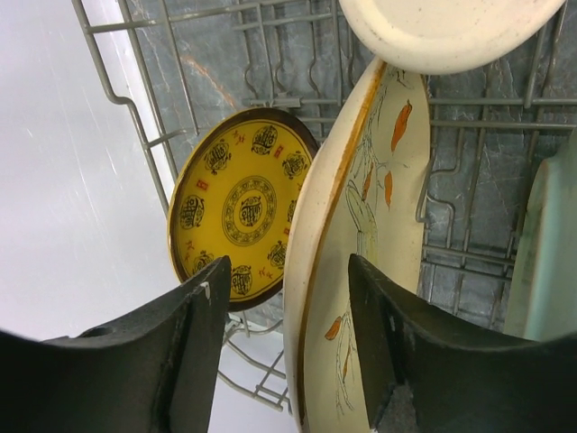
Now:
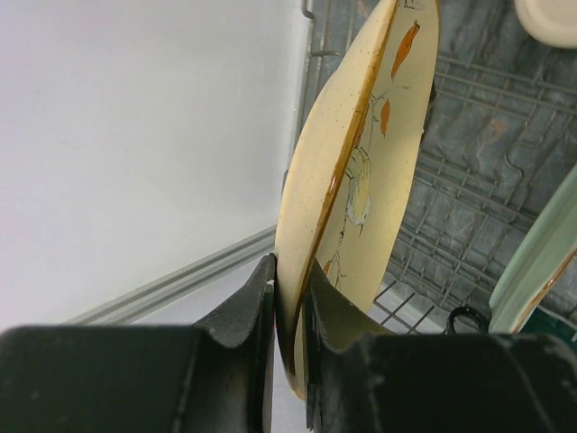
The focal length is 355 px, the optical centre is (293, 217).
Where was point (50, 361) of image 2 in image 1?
on the gripper
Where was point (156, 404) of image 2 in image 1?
on the gripper
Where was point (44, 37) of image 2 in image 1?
out of view
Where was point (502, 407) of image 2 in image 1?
on the gripper
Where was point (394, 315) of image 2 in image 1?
hidden
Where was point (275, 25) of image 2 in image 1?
[95, 122]
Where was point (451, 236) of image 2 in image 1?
hidden
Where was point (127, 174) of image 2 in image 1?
out of view
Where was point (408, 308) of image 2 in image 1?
hidden
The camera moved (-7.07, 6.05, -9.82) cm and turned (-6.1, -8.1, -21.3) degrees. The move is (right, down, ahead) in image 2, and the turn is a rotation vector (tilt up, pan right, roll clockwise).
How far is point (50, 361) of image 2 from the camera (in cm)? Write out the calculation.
Same point in image 1: it moves with the camera, so can't triangulate
Depth ≈ 3.2 cm
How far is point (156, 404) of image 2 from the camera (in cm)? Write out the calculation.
Same point in image 1: it moves with the camera, so can't triangulate
Depth ≈ 3.1 cm
